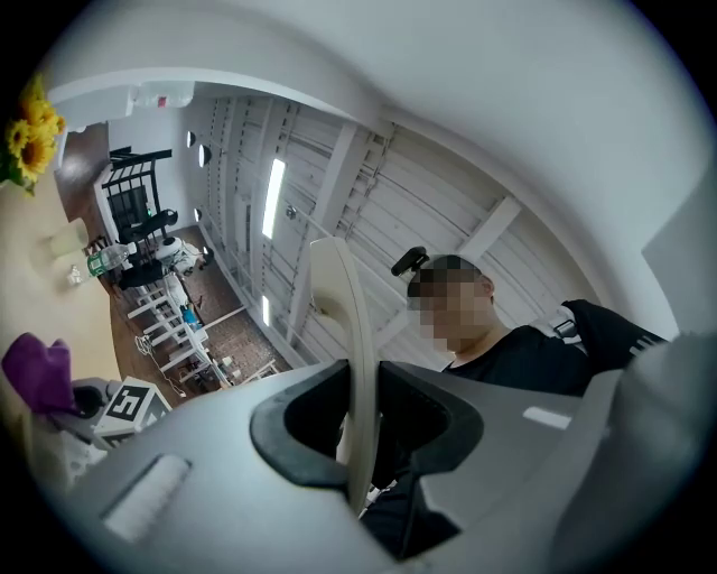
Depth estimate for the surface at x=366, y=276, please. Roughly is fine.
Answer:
I'd say 2.48 meters.
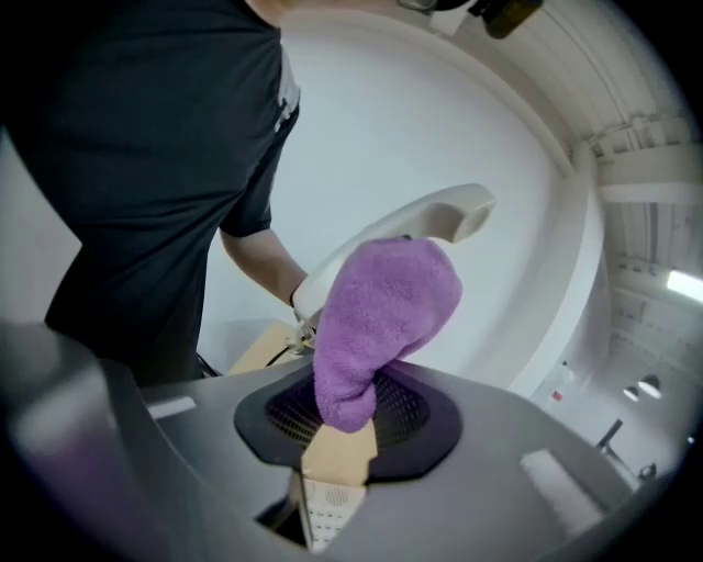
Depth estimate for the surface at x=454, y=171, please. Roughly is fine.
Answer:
I'd say 0.65 meters.
